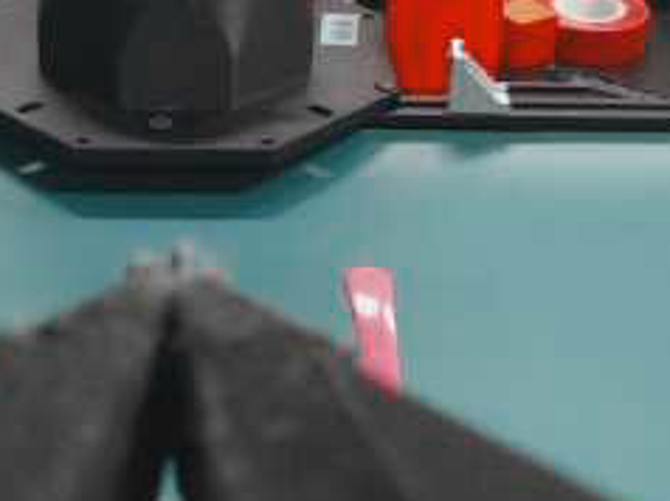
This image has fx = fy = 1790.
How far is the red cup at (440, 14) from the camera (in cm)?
86.5
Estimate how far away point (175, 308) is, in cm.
11.2
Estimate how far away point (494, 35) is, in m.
0.88
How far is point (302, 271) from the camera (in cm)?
72.7
